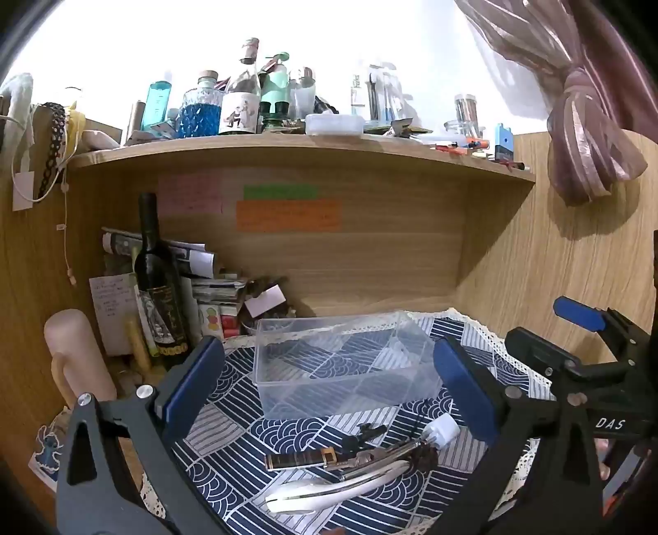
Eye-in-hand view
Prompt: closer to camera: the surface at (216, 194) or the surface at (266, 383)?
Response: That's the surface at (266, 383).

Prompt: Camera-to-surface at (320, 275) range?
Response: I'd estimate 53.3 centimeters.

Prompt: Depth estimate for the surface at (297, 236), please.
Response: Estimated at 50.1 centimeters.

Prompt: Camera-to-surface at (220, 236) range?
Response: It's about 47.1 centimeters away.

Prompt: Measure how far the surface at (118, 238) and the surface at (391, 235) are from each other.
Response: About 53.5 centimeters apart.

